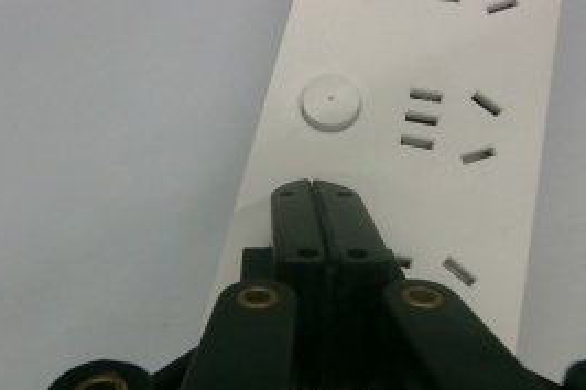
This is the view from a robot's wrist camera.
After spinning the image half a turn, is the white power strip on the right-hand side?
No.

If this photo were cut into a left photo and a right photo, which one, left or right, would the white power strip mostly fit into?
Right.

